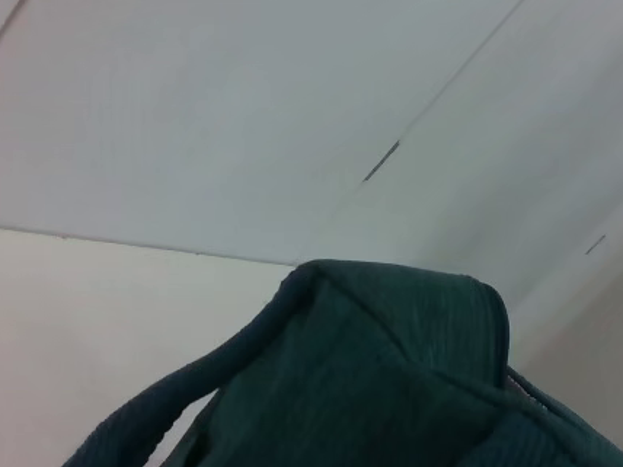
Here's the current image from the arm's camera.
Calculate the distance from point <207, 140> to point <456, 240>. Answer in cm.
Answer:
48.5 cm
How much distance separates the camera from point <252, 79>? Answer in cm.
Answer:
56.2 cm
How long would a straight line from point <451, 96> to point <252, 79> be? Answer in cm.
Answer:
23.7 cm
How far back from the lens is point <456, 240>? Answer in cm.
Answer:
100.1 cm
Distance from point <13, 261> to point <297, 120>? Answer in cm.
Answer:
21.7 cm
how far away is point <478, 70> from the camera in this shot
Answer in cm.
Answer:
73.5 cm
